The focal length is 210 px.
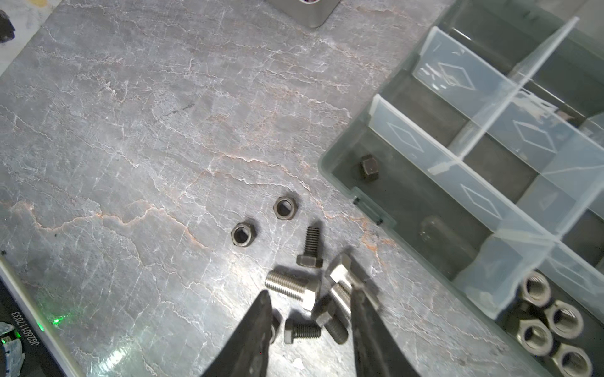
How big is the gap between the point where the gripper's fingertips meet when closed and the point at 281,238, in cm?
12.1

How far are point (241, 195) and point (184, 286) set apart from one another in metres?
0.105

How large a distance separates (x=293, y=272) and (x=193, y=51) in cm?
26.4

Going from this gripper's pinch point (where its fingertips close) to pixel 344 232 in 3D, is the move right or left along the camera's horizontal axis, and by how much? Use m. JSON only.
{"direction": "right", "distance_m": 0.036}

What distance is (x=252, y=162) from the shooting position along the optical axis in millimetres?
228

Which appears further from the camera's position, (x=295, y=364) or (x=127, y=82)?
(x=127, y=82)

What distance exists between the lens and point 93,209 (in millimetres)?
246

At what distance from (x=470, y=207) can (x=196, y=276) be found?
26.5 centimetres

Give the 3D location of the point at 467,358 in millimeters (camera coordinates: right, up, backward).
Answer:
(136, -139, -180)

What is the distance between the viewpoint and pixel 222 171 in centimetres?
23.1

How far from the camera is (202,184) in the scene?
23.2cm

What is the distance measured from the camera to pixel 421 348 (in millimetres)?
185

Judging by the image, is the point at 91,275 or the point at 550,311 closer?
the point at 550,311

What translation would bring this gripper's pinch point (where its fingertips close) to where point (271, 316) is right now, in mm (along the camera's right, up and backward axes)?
(-15, 0, 8)

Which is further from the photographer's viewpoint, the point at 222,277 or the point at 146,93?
the point at 146,93

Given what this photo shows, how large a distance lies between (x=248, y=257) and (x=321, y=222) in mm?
81

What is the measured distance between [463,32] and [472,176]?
150 mm

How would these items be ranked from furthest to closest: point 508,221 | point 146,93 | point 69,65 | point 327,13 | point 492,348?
point 69,65 > point 146,93 > point 327,13 > point 492,348 > point 508,221

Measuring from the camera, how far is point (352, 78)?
22.6cm

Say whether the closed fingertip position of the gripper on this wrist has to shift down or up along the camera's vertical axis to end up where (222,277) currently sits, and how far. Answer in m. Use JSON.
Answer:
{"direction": "down", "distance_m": 0.039}

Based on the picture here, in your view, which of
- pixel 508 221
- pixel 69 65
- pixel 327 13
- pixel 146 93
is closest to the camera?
pixel 508 221

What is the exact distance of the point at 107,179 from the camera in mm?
248

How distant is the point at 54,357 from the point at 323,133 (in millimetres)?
364

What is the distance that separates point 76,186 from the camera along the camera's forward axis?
9.95 inches

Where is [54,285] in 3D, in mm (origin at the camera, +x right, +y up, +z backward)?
(-285, -108, -241)

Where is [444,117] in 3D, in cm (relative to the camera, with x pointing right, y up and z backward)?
(13.3, 5.9, -20.6)

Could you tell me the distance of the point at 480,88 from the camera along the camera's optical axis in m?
0.166
